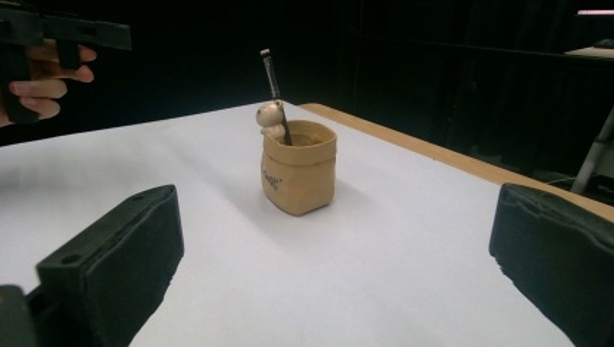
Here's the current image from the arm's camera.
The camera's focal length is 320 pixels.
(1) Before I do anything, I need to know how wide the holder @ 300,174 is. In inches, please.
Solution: 3.0
